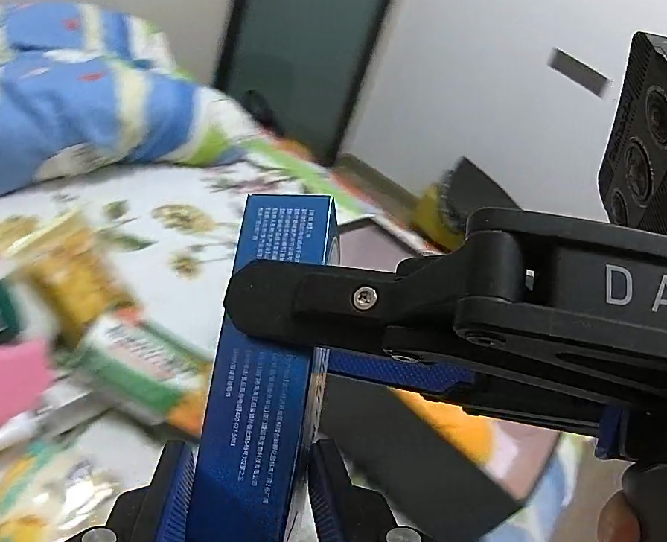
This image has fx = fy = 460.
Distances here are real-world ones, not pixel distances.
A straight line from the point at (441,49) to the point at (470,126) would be 385 millimetres long.
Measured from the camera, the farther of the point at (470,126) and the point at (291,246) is the point at (470,126).
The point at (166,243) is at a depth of 583 millimetres.
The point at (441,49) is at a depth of 1933 millimetres.
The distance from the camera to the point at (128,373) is 347 millimetres.
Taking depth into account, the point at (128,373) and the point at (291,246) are 290 millimetres apart.
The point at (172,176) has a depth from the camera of 722 millimetres.
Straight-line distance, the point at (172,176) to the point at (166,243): 190 millimetres.
